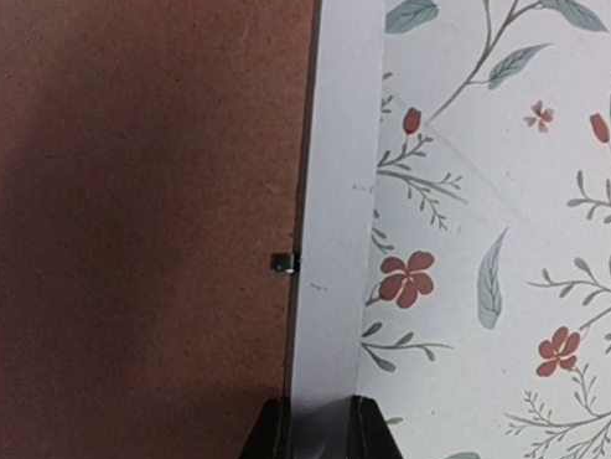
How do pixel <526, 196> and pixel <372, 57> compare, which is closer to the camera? Pixel <372, 57>
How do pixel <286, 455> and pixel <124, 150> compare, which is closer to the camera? Pixel <286, 455>
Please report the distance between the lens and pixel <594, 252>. 122 mm
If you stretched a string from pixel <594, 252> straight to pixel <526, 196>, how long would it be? 34 mm
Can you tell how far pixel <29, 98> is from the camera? 112 mm
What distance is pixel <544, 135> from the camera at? 121 mm
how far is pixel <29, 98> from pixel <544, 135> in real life 169 mm
